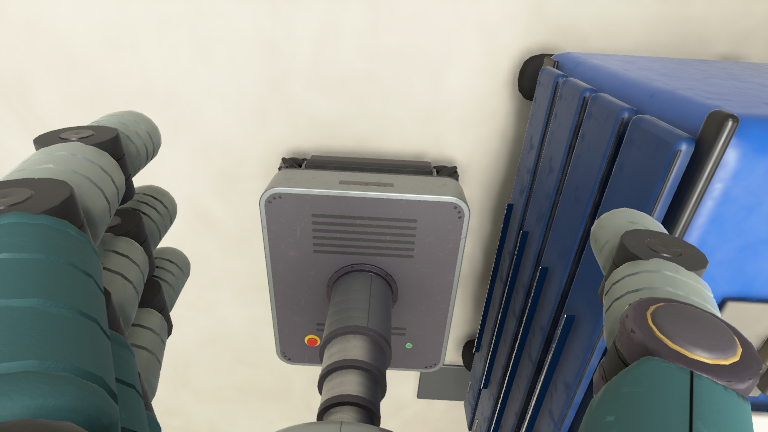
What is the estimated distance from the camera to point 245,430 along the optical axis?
1.938m

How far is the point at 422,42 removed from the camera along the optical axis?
107.5 cm

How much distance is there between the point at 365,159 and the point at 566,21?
643 mm

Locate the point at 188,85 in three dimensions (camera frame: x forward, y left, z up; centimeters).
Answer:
(114.6, 55.7, 37.2)

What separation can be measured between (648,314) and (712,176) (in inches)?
16.77

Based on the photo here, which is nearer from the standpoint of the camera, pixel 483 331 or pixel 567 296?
pixel 567 296

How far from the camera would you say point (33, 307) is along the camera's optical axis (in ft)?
0.226

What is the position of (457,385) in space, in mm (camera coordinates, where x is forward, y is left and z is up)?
(1718, -314, -724)

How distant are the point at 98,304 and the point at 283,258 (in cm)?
103.2

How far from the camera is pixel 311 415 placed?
6.129 feet

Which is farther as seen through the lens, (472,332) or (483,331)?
(472,332)

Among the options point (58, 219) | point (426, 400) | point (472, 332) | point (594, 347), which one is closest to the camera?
point (58, 219)

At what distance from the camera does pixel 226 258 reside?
144.0 centimetres

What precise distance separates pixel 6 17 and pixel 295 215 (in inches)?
37.13

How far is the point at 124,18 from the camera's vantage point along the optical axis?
3.494 feet

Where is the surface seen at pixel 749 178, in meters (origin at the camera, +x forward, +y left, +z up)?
(0.453, -0.412, 0.042)

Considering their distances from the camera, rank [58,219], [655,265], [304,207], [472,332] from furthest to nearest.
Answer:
[472,332] → [304,207] → [655,265] → [58,219]

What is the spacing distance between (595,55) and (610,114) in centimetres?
38.3

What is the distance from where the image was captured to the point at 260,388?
1.784 m

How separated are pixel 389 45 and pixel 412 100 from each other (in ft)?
0.525

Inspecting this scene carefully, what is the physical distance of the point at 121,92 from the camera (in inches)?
45.69

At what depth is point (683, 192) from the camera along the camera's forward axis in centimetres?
46.0

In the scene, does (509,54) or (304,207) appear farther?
(509,54)
